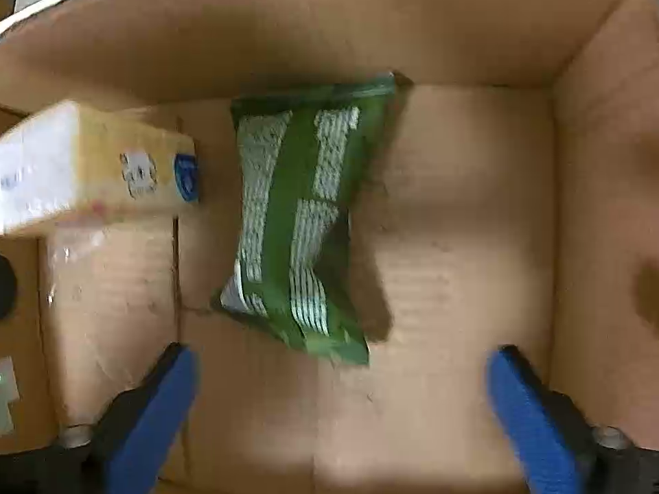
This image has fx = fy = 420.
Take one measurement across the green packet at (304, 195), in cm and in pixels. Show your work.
Real size ≈ 11.9 cm
Opposite edges: (288, 346), (317, 85)
Size in pixels = √((317 - 288)² + (346 - 85)²) = 263 px
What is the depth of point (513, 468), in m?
0.187
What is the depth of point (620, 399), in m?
0.114
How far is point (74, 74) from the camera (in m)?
0.161
